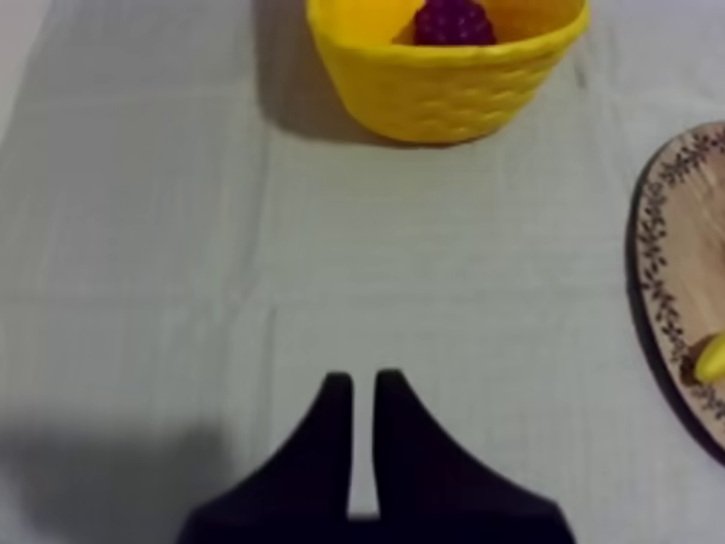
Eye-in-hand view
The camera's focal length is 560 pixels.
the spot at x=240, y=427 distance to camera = 336 mm
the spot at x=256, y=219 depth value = 395 mm
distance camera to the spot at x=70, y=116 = 439 mm
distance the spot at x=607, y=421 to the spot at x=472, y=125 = 228 mm
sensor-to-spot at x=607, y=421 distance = 337 mm
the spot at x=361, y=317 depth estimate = 366 mm
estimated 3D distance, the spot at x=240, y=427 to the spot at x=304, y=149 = 211 mm
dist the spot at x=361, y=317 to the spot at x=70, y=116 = 319 mm
